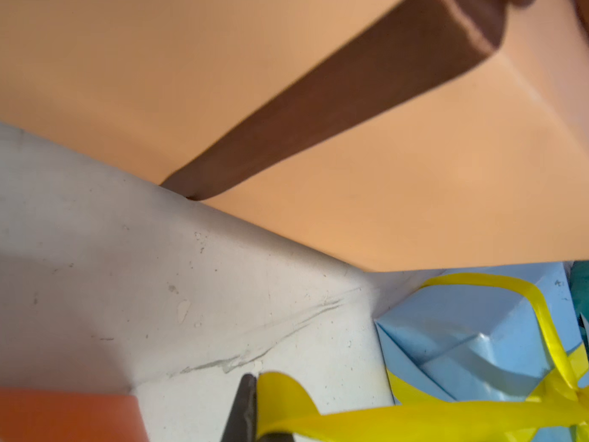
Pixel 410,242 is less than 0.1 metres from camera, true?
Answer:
no
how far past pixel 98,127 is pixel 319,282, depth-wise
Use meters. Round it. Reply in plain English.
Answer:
by 0.10 metres
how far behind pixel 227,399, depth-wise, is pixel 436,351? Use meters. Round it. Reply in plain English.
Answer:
Estimated 0.05 metres.
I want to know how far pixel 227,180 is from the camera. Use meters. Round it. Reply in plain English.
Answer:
The camera is 0.12 metres from pixel 227,180.
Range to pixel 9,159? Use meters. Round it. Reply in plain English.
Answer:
Looks like 0.11 metres.
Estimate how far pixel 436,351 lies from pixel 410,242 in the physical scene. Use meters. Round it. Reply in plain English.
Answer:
Looks like 0.10 metres.
